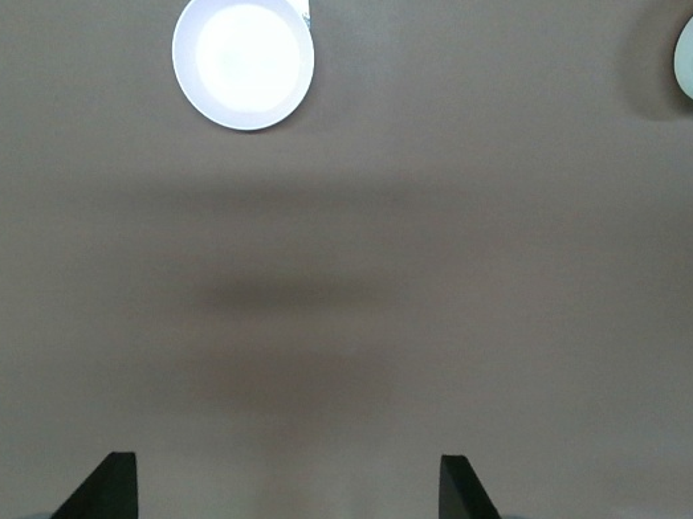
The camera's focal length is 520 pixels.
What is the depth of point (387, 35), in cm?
47.2
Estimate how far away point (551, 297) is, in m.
0.572
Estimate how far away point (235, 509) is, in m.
0.649
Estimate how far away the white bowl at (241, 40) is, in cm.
45.7
